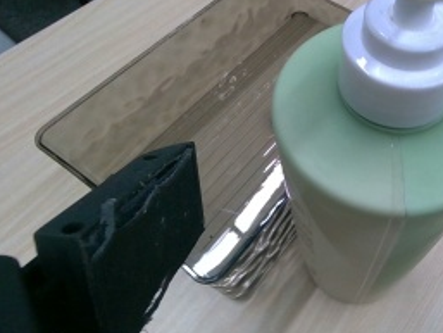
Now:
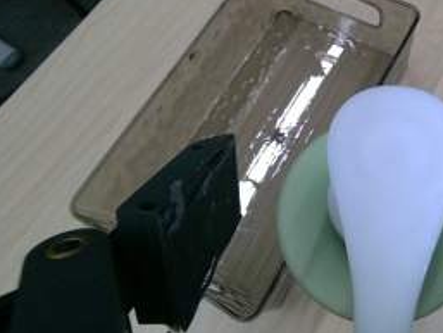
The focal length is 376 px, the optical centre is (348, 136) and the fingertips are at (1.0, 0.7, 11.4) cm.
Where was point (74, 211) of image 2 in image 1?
[39, 142]
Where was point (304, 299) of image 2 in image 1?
[275, 294]
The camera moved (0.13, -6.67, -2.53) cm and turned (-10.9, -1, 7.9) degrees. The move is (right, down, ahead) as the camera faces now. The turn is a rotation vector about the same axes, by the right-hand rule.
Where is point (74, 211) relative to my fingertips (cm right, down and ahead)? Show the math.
Same point in image 1: (39, 142)
Lens distortion: small
Without the rotation = (39, 142) rotated by (10.9, 1, -7.9) degrees = (47, 112)
Parallax in y = 112 - 211 = -99 px
Pixels from centre = 112 - 136 = -24 px
Depth = (focal length * move down - pixels from centre * move ahead) / parallax = (376 * (-6.67) - (-24) * (-2.53)) / (-99) = (-2507.92 - 60.72) / (-99) = -2568.64 / (-99) = 25.9 cm
Right of the camera: about -19.1 cm
Down from the camera: about 5.2 cm
Offset = (right, down, depth) - fingertips = (-19.1, 5.2, 25.9) - (1.0, 0.7, 11.4) = (-20.1, 4.5, 14.5) cm
Between the fingers? no
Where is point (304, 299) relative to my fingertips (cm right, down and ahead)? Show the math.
Same point in image 1: (275, 294)
Lens distortion: small
Without the rotation = (275, 294) rotated by (10.9, 1, -7.9) degrees = (302, 222)
Parallax in y = 222 - 299 = -77 px
Pixels from centre = 222 - 136 = 86 px
Depth = (focal length * move down - pixels from centre * move ahead) / parallax = (376 * (-6.67) - 86 * (-2.53)) / (-77) = (-2507.92 - (-217.58)) / (-77) = -2290.34 / (-77) = 29.7 cm
Right of the camera = (x - centre x) * depth / focal length = (304 - 348) * 29.7 / 376 = -3.5 cm
Down from the camera = (y - centre y) * depth / focal length = (299 - 136) * 29.7 / 376 = 12.9 cm
Offset = (right, down, depth) - fingertips = (-3.5, 12.9, 29.7) - (1.0, 0.7, 11.4) = (-4.5, 12.2, 18.3) cm
Between the fingers? no
